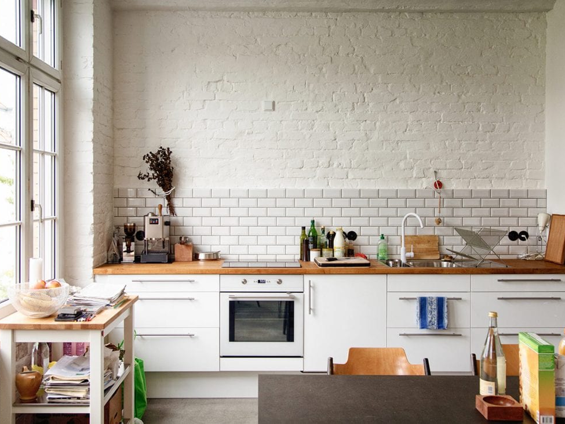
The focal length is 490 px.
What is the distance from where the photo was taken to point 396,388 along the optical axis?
75.7 inches

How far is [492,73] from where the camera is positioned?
15.1ft

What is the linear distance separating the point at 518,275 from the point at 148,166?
10.8 feet

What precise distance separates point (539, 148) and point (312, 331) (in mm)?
2733

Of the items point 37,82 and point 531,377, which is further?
point 37,82

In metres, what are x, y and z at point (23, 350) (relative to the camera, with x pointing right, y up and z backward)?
(-1.59, -0.85, -3.03)

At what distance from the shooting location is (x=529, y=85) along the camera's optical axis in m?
4.60

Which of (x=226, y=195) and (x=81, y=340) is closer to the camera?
(x=81, y=340)

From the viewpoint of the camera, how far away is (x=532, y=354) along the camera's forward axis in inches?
62.6

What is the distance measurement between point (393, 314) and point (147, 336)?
196 centimetres

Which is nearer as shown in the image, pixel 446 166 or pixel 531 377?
pixel 531 377

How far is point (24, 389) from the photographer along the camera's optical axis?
2590 mm

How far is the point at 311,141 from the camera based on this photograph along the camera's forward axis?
4.57m

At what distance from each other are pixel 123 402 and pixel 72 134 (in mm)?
2063

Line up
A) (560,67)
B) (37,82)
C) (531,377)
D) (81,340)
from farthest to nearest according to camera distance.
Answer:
(560,67)
(37,82)
(81,340)
(531,377)

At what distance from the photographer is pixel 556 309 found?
3943mm

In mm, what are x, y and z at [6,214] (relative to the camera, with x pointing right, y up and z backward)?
(-1656, -14, -2954)

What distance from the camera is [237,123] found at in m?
4.54

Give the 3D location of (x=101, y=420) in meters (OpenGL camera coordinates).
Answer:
(-0.94, -1.09, -2.57)

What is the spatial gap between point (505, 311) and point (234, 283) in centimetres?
217

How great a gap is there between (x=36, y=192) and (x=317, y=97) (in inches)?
98.5

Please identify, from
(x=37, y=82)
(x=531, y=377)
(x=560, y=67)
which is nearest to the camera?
(x=531, y=377)

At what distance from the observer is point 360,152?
459 cm
